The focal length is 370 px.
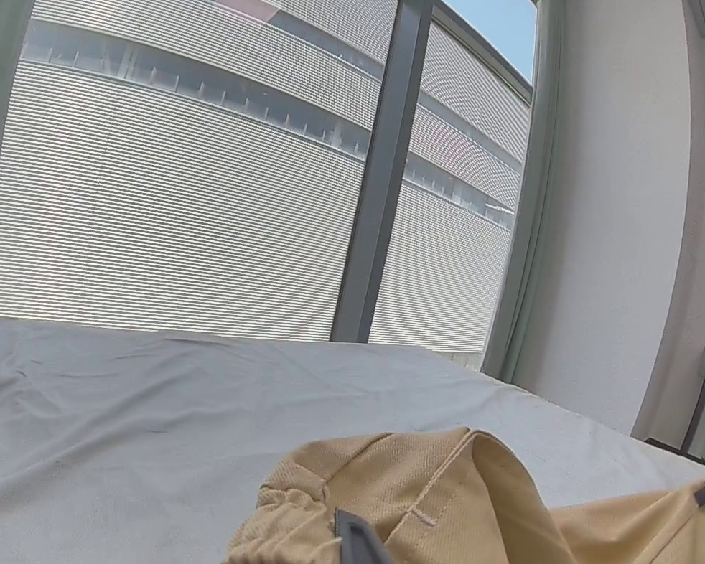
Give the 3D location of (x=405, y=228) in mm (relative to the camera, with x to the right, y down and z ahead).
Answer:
(235, -236, 1634)

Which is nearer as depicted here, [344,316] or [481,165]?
[344,316]

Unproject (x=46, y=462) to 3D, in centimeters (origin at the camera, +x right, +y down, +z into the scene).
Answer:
(-34.3, 19.7, 30.4)

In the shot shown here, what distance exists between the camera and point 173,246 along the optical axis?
111.3cm

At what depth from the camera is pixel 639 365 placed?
159.5 centimetres

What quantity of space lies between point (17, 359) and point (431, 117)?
5.809ft

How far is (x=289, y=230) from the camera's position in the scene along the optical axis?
139.1cm

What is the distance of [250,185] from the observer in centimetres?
126.3

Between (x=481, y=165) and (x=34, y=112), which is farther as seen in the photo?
(x=481, y=165)

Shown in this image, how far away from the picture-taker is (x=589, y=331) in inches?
70.97

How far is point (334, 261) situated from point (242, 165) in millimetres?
544

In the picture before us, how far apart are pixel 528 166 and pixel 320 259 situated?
1347 millimetres

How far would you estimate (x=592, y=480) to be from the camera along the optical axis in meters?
0.592

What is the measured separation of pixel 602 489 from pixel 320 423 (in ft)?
1.803

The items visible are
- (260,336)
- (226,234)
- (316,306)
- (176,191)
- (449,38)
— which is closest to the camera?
(176,191)

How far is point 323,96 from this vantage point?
1.401m

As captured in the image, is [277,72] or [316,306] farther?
[316,306]

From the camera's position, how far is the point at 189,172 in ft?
3.655

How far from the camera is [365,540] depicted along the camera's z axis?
0.068 metres

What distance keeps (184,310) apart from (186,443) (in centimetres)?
78.9

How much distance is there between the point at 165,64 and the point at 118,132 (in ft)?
0.881

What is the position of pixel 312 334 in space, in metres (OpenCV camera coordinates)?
(-0.165, 0.218, 1.528)

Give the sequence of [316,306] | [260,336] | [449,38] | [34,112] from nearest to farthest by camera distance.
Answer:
[34,112] → [260,336] → [316,306] → [449,38]
